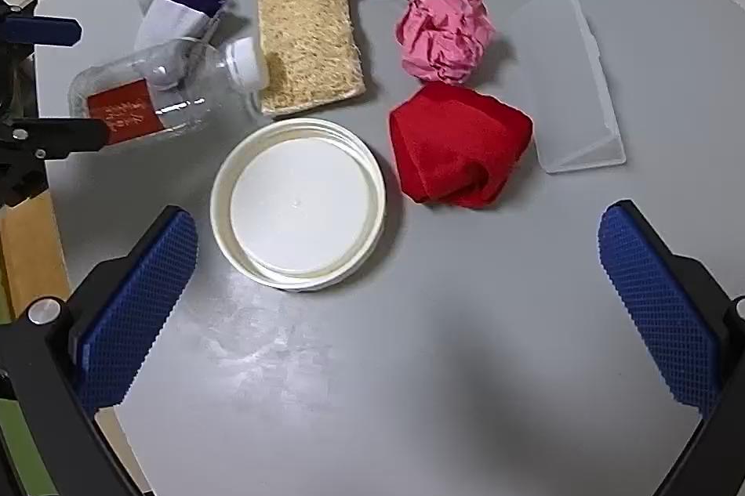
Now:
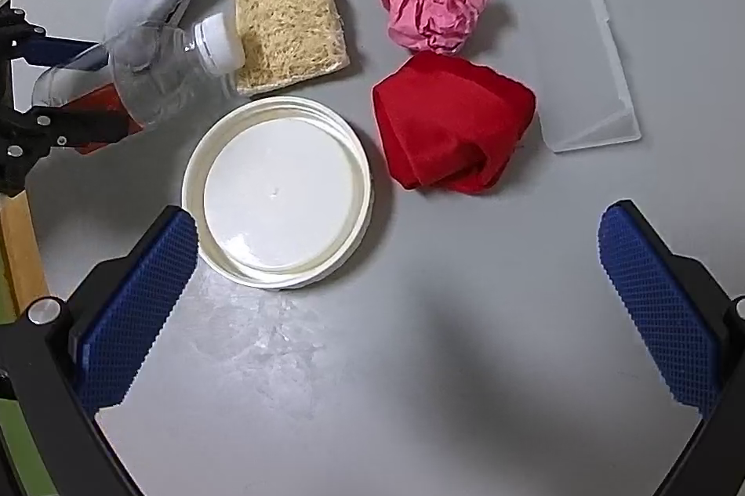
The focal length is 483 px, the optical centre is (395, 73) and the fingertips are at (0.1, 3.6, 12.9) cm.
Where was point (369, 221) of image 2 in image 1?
[382, 230]
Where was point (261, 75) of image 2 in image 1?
[285, 98]
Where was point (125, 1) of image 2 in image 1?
[155, 24]
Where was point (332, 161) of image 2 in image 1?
[349, 177]
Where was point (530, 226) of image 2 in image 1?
[527, 238]
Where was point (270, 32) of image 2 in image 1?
[293, 60]
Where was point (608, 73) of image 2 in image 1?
[598, 103]
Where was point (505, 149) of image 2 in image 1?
[504, 169]
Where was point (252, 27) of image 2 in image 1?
[276, 54]
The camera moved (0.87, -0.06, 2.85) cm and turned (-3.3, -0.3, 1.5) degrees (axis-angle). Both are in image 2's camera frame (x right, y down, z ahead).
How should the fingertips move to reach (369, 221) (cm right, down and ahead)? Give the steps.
In image 1: (382, 230)
Lens distortion: too large to triangulate
Depth by eye ≈ 22.3 cm
Right of the camera ≈ -1.2 cm
Down from the camera ≈ 7.0 cm
Offset = (right, down, depth) - fingertips = (-1.2, 7.0, 22.3) - (0.1, 3.6, 12.9) = (-1.3, 3.4, 9.4) cm
Is that point where the fingertips would close? no
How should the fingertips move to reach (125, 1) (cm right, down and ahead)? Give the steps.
In image 1: (155, 24)
Lens distortion: too large to triangulate
Depth by eye ≈ 28.2 cm
Right of the camera ≈ -17.8 cm
Down from the camera ≈ -4.8 cm
Offset = (right, down, depth) - fingertips = (-17.8, -4.8, 28.2) - (0.1, 3.6, 12.9) = (-17.9, -8.4, 15.3) cm
Is that point where the fingertips would close? no
